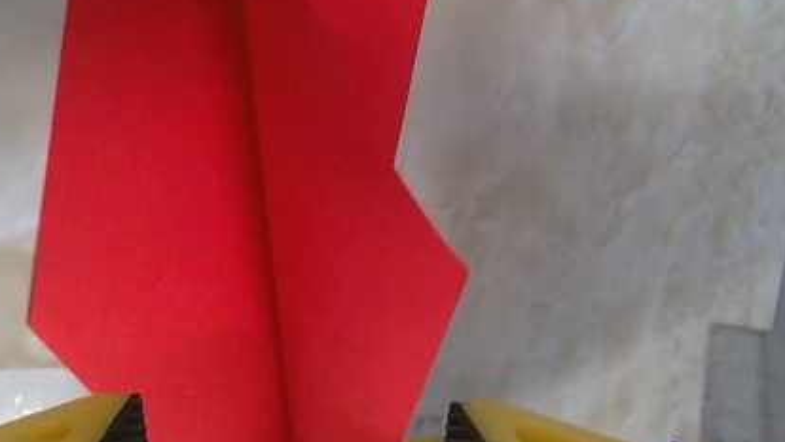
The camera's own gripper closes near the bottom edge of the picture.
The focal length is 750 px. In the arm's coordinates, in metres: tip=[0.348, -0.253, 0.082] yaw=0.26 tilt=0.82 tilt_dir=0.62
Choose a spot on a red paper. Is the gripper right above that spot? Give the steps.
Red paper: pixel (241, 268)
Where the gripper would land: (38, 290)
Offset right in the image ~ 0.050 m
Offset up in the image ~ -0.007 m (as if seen from straight overhead; perspective puts the point's pixel above the landing spot)
Image right, in the arm's axes = (cos(yaw), sin(yaw)) = (cos(0.26), sin(0.26)) = (0.966, 0.257)
Image up, in the arm's axes = (-sin(yaw), cos(yaw)) = (-0.257, 0.966)
Move = offset right * image right + offset up * image up = 0.050 * (0.966, 0.257) + (-0.007) * (-0.257, 0.966) = (0.050, 0.006) m
New position = tip + move = (0.348, -0.253) + (0.050, 0.006) = (0.398, -0.247) m
Length of the move = sqrt(0.050**2 + 0.006**2) = 0.050 m
Lined up (within 0.02 m)? 0.050 >= 0.02, so no
